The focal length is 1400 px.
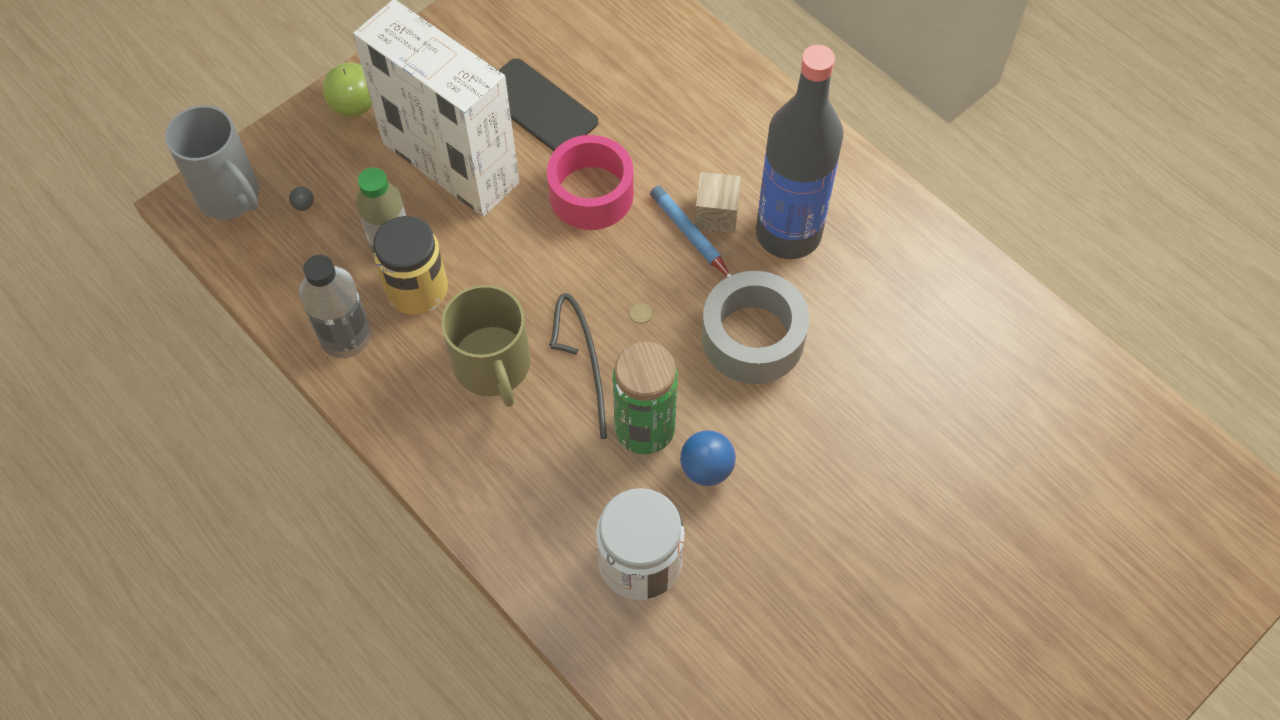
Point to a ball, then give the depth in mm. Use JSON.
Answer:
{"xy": [301, 198], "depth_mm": 1580}

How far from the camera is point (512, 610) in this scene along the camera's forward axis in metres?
1.384

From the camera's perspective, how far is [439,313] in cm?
154.0

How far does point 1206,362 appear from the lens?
7.934ft

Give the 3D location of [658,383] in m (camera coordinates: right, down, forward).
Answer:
(0.018, 0.023, 1.341)

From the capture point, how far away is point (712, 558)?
1409mm

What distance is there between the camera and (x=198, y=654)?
7.167ft

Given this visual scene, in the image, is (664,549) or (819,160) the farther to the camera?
(819,160)

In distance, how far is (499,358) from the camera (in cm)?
142.4

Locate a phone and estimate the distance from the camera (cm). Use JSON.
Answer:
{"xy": [544, 106], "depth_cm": 166.0}

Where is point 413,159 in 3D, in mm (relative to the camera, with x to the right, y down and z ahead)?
(-261, -231, 1615)

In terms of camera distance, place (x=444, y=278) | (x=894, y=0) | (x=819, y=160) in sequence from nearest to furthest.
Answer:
1. (x=819, y=160)
2. (x=444, y=278)
3. (x=894, y=0)

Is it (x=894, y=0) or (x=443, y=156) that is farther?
(x=894, y=0)

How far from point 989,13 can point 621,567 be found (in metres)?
1.471

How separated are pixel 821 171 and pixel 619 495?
1.287 ft

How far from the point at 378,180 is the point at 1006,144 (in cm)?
152.4

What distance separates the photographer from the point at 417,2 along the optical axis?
9.169ft

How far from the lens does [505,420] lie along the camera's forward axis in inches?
58.26

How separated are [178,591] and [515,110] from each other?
1.057 m
